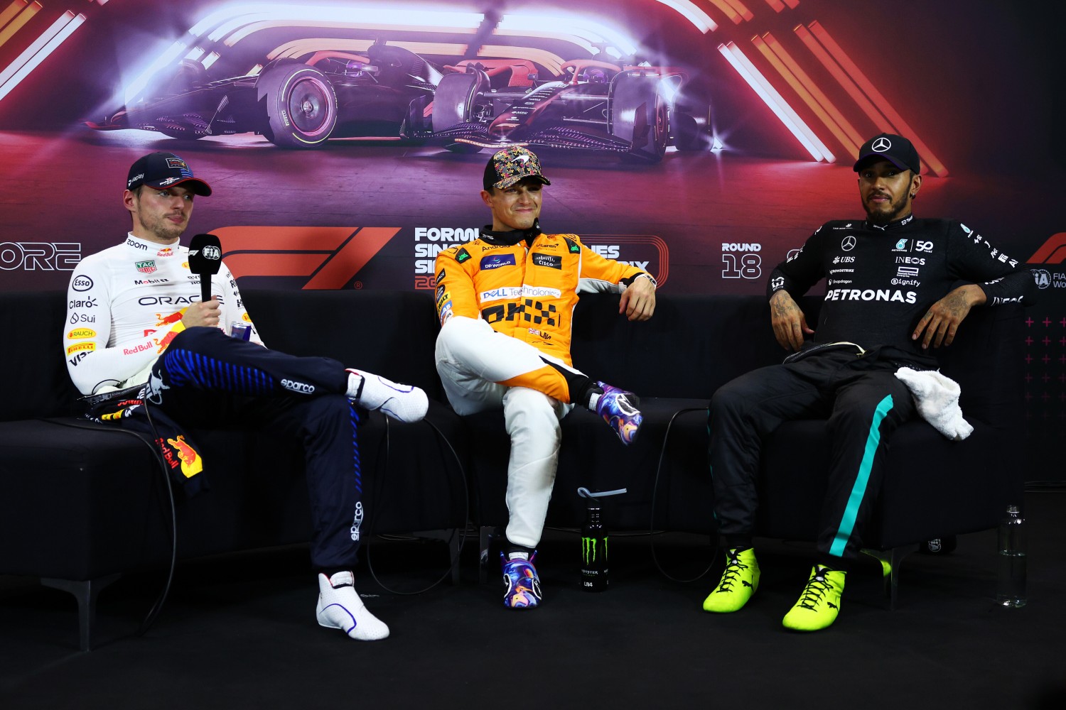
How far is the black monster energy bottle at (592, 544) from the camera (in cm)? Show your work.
Endpoints: (593, 498), (593, 591)
Physical size ≈ 26.1 cm
Size in the image = 591 - 498 = 93 px
Focal length ≈ 940 px
Depth = focal length × physical size / size in the image = 940 × 26.1 / 93 = 263.8 cm
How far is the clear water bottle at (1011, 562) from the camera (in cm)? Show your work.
Endpoints: (1013, 505), (1011, 608)
Physical size ≈ 27.4 cm
Size in the image = √((1013 - 1011)² + (608 - 505)²) = 103 px
Depth = focal length × physical size / size in the image = 940 × 27.4 / 103 = 250.1 cm
